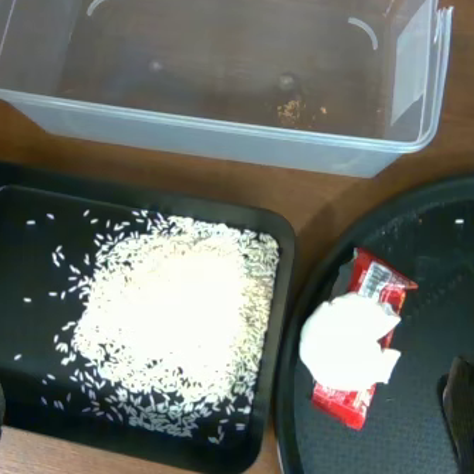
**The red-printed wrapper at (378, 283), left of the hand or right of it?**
right

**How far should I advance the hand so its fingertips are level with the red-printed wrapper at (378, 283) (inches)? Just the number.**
8.7

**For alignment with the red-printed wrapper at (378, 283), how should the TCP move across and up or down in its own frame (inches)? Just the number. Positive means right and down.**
4.5, 4.9

